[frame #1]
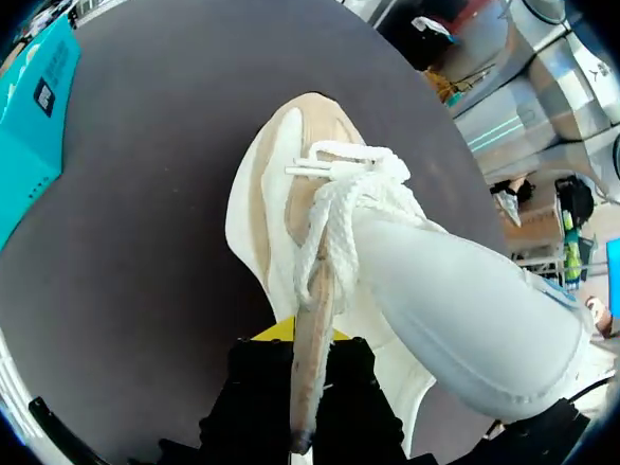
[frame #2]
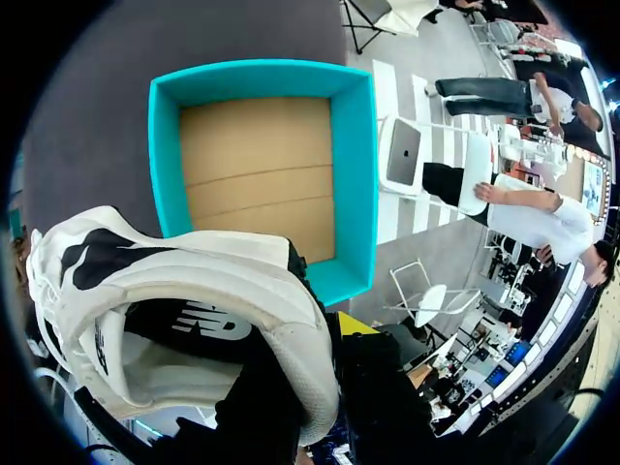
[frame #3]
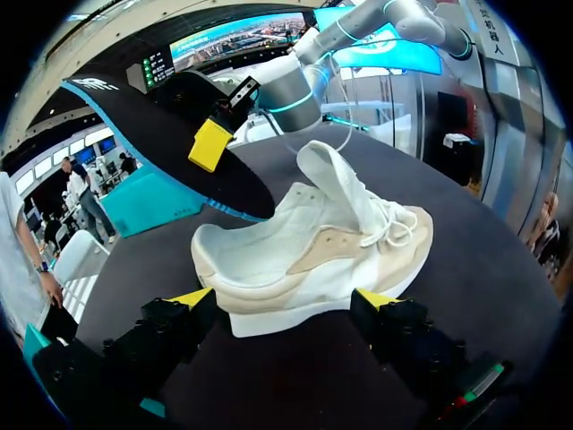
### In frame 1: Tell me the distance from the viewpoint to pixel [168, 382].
15.3 cm

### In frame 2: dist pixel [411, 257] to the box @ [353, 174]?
178.5 cm

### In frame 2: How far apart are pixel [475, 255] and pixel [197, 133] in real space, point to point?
379.5 cm

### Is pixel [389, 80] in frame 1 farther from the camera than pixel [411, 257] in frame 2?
nope

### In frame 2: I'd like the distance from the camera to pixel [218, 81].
18.4 cm

